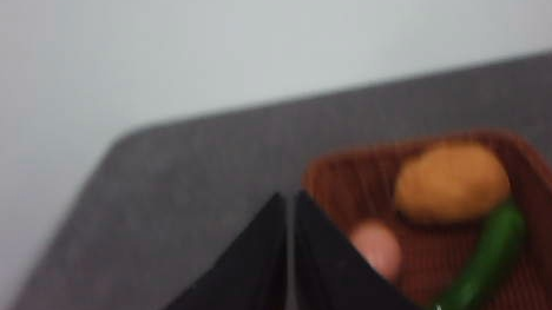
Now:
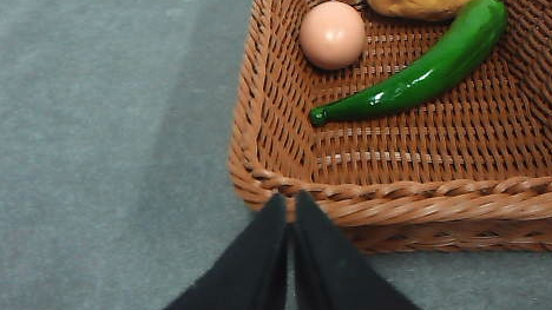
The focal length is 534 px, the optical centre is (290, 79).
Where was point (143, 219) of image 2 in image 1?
out of view
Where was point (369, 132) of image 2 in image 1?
out of view
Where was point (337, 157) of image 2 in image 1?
out of view
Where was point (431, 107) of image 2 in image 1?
out of view
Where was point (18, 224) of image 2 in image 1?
out of view
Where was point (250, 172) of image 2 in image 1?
out of view
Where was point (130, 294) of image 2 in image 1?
out of view
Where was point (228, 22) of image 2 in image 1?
hidden
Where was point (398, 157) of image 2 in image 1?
out of view
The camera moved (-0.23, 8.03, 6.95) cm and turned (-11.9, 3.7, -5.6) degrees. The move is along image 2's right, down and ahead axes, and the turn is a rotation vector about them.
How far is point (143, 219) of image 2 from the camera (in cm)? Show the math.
In image 1: out of view, so can't triangulate
Estimated depth ≈ 27.5 cm
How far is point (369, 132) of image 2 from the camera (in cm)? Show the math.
In image 1: out of view, so can't triangulate
Estimated depth ≈ 30.6 cm
